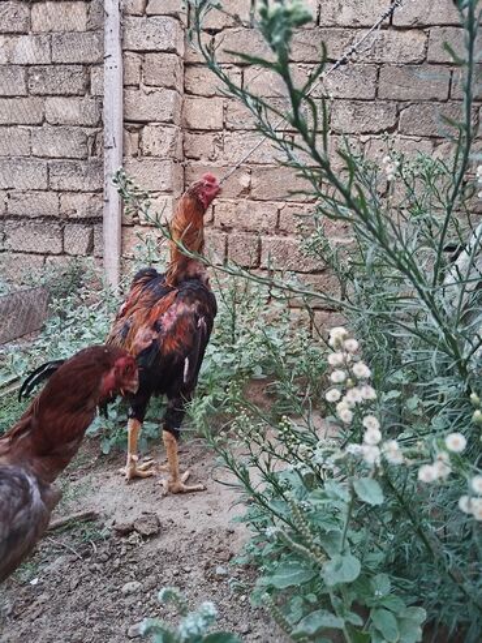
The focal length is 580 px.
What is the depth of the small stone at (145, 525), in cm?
214.4
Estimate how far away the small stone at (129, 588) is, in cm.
184.3
